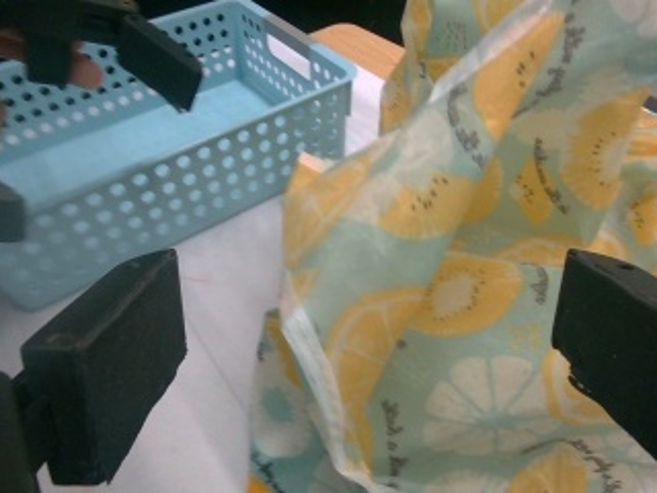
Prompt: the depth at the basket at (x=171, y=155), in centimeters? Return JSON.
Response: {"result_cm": 27.8}

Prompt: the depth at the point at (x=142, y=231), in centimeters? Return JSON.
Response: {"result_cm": 30.8}

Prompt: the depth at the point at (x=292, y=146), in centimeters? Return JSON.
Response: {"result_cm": 33.5}

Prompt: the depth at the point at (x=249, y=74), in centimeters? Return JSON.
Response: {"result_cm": 48.0}

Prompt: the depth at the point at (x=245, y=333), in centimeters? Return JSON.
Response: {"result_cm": 28.3}

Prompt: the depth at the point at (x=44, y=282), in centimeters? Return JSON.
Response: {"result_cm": 29.0}

